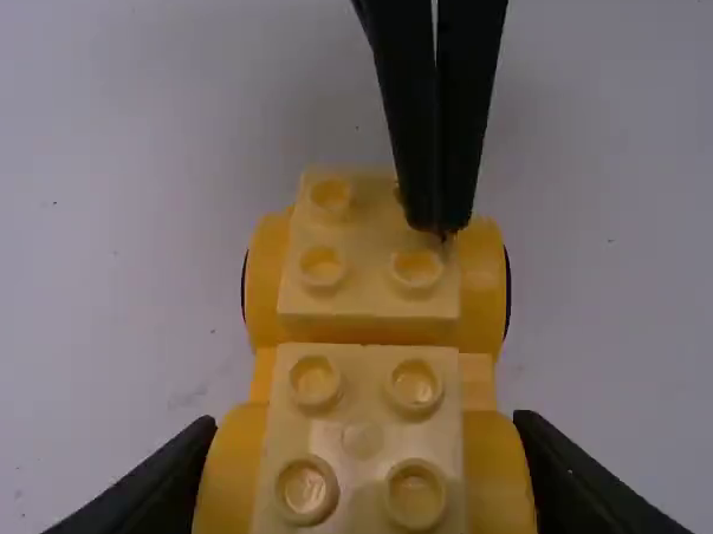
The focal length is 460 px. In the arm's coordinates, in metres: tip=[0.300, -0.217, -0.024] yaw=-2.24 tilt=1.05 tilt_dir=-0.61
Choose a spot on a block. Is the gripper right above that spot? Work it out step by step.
Block: pixel (361, 474)
Going straight down, the gripper lands at: (367, 439)
Gap right in the picture ≈ 0.002 m
Gap up in the picture ≈ -0.010 m
Picture right, in the arm's axes = (cos(yaw), sin(yaw)) = (cos(-2.24), sin(-2.24)) = (-0.620, -0.784)
Picture up, in the arm's axes = (-sin(yaw), cos(yaw)) = (0.784, -0.620)
Move = gap right × picture right + gap up × picture up = 0.002 × (-0.620, -0.784) + (-0.010) × (0.784, -0.620) = (-0.009, 0.005) m
Goal = tip + move = (0.300, -0.217) + (-0.009, 0.005) = (0.291, -0.212) m
Length of the move = √((-0.009)² + 0.005²) = 0.010 m
Lined up (within 0.02 m)? 0.010 < 0.02, so yes
